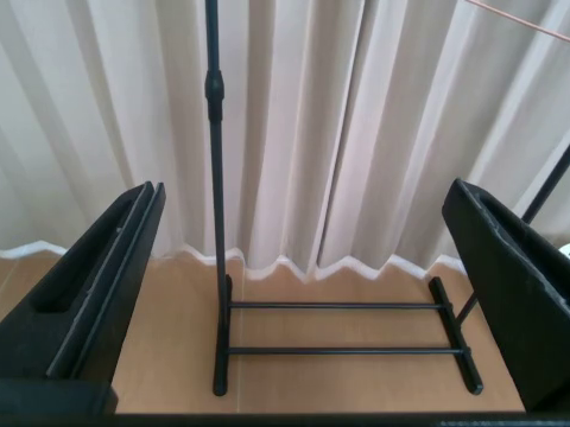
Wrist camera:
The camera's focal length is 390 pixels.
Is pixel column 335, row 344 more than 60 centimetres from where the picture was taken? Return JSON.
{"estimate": true}

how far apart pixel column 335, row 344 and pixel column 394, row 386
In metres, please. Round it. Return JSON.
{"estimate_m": 0.21}

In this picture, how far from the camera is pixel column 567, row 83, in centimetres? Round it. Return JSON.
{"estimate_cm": 100}

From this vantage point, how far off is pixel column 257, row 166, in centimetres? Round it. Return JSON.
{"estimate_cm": 110}

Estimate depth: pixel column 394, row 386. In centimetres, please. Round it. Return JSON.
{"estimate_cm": 114}

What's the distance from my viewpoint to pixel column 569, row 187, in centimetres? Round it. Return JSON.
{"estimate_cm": 123}

